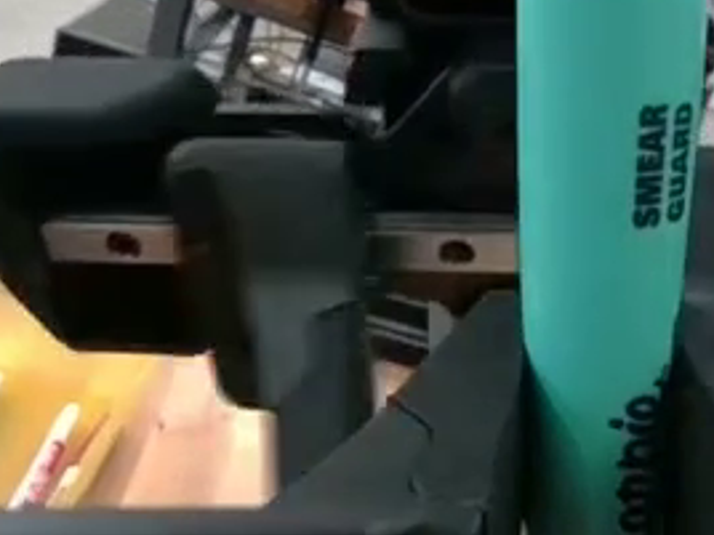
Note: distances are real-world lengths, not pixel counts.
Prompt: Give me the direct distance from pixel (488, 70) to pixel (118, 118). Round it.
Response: About 6cm

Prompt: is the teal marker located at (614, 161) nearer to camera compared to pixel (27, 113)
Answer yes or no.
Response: Yes

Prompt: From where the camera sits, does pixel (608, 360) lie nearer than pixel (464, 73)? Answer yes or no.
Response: Yes

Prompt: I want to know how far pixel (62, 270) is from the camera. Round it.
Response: About 18cm

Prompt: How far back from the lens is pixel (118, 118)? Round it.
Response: About 15cm

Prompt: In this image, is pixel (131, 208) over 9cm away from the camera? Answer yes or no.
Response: Yes

